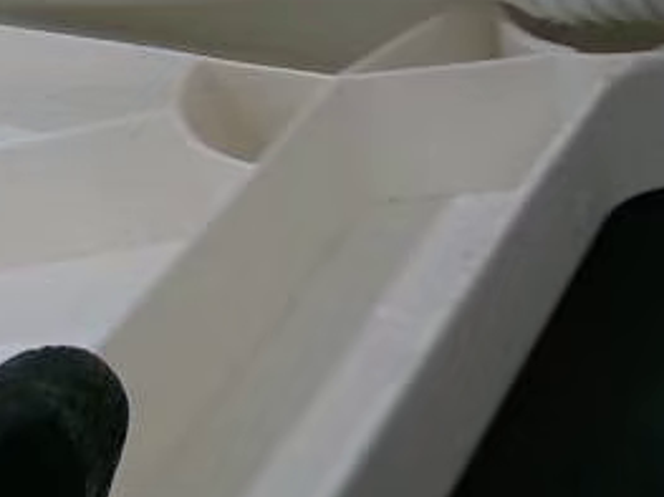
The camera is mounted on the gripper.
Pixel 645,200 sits twenty-three centimetres from the camera.
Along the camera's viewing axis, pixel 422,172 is twenty-two centimetres out.
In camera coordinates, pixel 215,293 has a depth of twenty centimetres.
